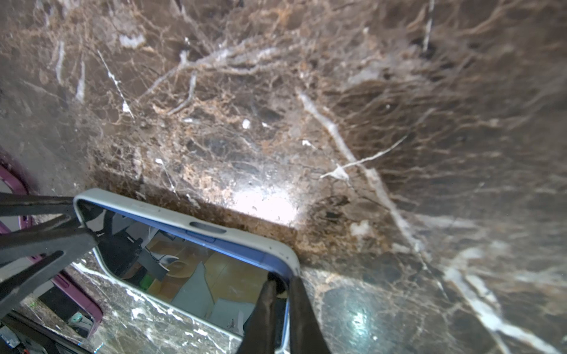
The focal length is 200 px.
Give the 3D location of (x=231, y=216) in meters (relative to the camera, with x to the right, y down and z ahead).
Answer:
(-0.029, 0.021, 0.110)

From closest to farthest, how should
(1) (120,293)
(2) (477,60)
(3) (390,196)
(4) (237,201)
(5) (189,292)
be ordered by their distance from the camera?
1. (2) (477,60)
2. (3) (390,196)
3. (4) (237,201)
4. (5) (189,292)
5. (1) (120,293)

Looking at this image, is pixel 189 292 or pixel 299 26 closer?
pixel 299 26

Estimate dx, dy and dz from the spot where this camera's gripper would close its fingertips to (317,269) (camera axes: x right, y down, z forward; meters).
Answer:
(0.019, -0.004, 0.009)

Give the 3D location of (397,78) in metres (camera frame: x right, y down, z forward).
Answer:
(0.039, -0.031, 0.068)

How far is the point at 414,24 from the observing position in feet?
0.204

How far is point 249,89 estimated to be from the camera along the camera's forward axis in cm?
8.5

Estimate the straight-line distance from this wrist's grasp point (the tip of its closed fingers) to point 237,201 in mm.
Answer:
46

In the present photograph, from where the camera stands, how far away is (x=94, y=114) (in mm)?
118

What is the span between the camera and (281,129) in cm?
8.6

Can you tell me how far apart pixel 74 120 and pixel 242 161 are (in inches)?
4.66

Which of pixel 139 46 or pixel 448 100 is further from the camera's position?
pixel 139 46

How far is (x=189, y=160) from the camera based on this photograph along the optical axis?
107 millimetres

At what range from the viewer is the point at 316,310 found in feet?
0.371

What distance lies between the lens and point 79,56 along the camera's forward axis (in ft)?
0.353

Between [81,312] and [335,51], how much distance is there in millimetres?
311

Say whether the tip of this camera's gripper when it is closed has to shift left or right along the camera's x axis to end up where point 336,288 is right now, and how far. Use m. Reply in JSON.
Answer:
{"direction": "right", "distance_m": 0.029}

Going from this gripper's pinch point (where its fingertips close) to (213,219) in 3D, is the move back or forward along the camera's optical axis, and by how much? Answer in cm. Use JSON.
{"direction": "forward", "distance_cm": 2.1}

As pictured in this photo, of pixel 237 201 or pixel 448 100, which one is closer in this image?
pixel 448 100

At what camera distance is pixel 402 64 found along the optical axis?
6.6cm

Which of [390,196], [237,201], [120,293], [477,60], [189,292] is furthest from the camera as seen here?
[120,293]

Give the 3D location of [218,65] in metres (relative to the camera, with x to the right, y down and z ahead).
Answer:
(-0.028, -0.044, 0.085)

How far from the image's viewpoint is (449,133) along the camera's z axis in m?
0.068

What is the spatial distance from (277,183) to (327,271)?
5.0 cm

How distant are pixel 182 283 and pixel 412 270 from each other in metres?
0.137

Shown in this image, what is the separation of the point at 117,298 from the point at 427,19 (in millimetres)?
280

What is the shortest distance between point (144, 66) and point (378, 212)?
0.127 m
